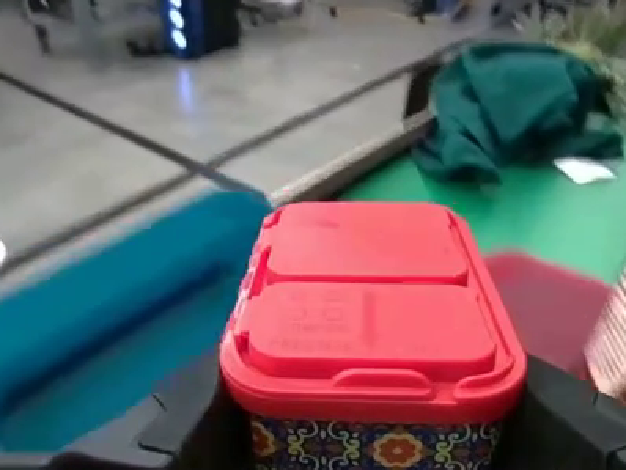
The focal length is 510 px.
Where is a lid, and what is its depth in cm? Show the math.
Position in the image: (370, 340)
Edges: (236, 308), (506, 316)
Apparent size = √((506 - 236)² + (316 - 308)²) = 270 px
Physical size ≈ 4.6 cm
Depth = focal length × physical size / apparent size = 510 × 4.6 / 270 = 8.7 cm
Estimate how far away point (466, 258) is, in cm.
10.0
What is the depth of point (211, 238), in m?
0.334
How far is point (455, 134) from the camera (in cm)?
49.6
